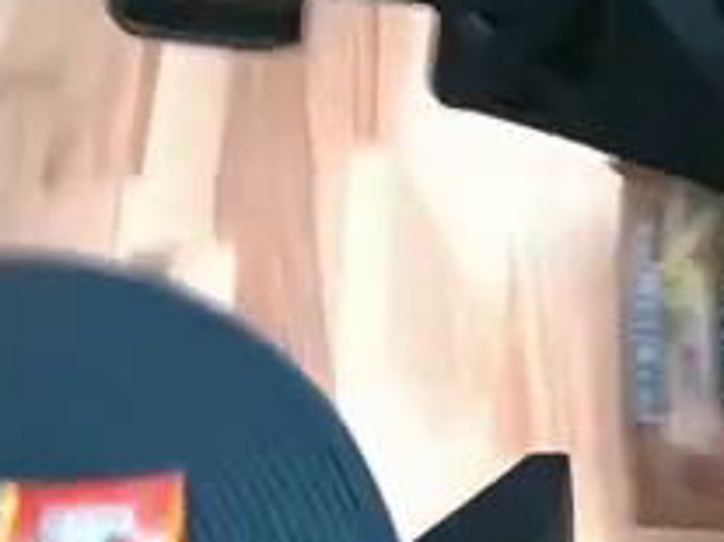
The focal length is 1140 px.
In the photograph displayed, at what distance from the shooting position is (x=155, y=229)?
1.651 ft

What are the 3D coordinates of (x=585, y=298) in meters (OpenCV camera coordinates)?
(0.088, 0.011, 0.440)

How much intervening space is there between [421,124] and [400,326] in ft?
0.346

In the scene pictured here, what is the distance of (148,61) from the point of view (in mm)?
565

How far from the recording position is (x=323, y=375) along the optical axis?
17.52 inches

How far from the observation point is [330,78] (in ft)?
1.759

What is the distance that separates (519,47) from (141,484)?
28.4 centimetres

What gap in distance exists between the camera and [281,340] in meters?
0.458

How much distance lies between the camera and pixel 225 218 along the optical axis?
500 millimetres

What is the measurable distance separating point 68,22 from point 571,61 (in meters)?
0.448

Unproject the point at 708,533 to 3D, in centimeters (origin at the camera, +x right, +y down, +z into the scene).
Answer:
(11.8, 9.1, 37.4)

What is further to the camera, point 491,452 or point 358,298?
point 358,298

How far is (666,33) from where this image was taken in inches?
5.98

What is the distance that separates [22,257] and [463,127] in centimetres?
18.7

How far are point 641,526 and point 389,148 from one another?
205mm

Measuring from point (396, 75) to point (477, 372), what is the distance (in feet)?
0.536

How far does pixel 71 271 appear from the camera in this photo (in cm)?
49.8

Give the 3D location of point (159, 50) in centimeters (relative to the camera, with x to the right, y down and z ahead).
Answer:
(-8.9, -10.2, 56.8)

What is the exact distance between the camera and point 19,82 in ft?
1.873
